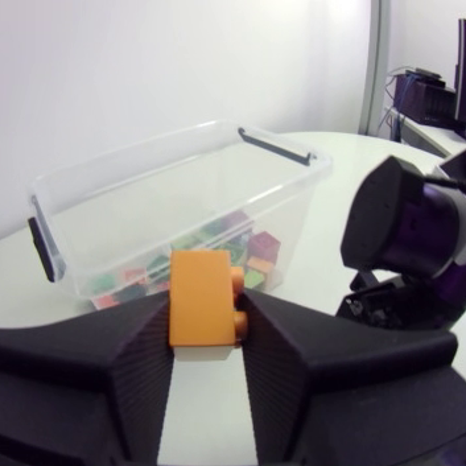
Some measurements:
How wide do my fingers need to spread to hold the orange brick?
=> 2.1 centimeters
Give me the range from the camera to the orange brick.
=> 8.9 centimeters
